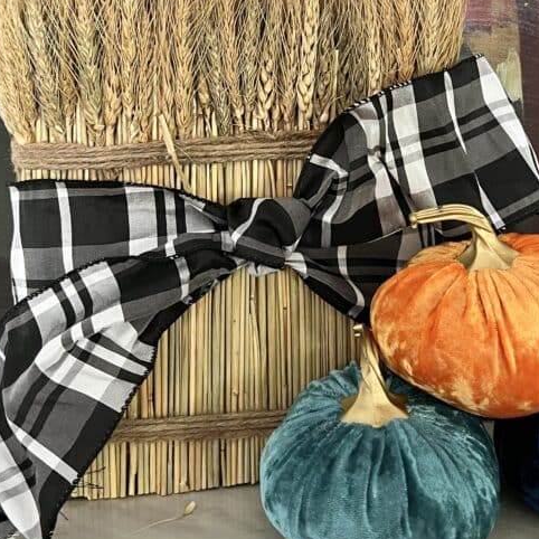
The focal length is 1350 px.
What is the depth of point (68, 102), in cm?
79.1
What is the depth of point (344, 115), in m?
0.797
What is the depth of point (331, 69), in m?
0.814
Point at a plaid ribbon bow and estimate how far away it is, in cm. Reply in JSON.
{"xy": [179, 257], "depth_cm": 77.8}
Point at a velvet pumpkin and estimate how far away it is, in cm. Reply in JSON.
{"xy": [379, 476], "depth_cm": 69.8}
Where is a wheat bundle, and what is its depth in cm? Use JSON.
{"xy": [215, 141], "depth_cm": 80.2}
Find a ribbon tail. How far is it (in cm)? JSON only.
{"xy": [48, 397], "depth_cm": 76.0}
